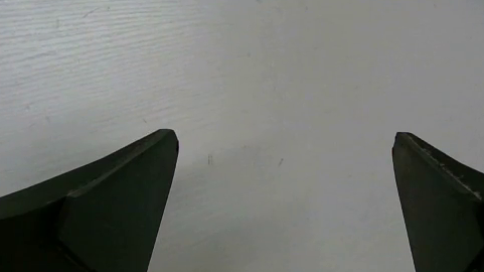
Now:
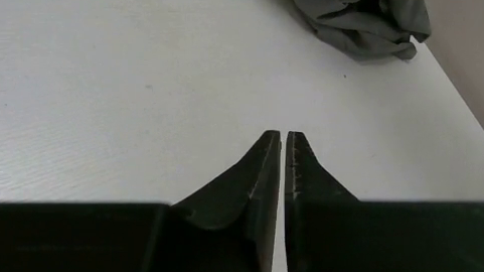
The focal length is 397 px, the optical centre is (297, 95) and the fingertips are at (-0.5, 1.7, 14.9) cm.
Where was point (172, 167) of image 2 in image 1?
[270, 97]
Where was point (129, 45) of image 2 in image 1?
out of view
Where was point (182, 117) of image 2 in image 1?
[288, 40]
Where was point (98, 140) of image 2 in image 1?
[196, 59]
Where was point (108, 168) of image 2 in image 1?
[204, 91]
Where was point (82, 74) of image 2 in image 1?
out of view
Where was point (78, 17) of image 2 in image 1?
out of view
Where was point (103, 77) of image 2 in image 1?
out of view
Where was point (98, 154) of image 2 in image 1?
[195, 75]
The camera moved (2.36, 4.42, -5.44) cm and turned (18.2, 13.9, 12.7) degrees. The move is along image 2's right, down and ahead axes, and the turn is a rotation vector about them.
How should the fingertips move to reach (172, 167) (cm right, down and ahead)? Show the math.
Same point in image 1: (270, 97)
Lens distortion: small
Without the rotation = (270, 97) rotated by (-18.2, -13.9, -12.7) degrees = (181, 249)
Shift in y = 249 − 167 = 82 px
Pixels from centre = 249 − 95 = 154 px
Depth = (focal length × move down − pixels from centre × move ahead) ÷ shift = (397 × 4.42 − 154 × (-5.44)) ÷ 82 = (1754.74 − (-837.76)) ÷ 82 = 2592.5 ÷ 82 = 31.6 cm
Right of the camera = (x − centre x) × depth ÷ focal length = (172 − 297) × 31.6 ÷ 397 = -9.9 cm
Down from the camera = (y − centre y) × depth ÷ focal length = (167 − 95) × 31.6 ÷ 397 = 5.7 cm
Offset = (right, down, depth) − fingertips = (-9.9, 5.7, 31.6) − (-0.5, 1.7, 14.9) = (-9.4, 4.0, 16.7) cm
If I closed now, would that point be between the fingertips? no
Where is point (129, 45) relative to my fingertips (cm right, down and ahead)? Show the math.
Same point in image 1: out of view, so can't triangulate
Depth ≈ 34.6 cm
Right of the camera ≈ -14.8 cm
Down from the camera ≈ -4.4 cm
Offset = (right, down, depth) − fingertips = (-14.8, -4.4, 34.6) − (-0.5, 1.7, 14.9) = (-14.3, -6.1, 19.7) cm
If I closed now, would that point be between the fingertips? no
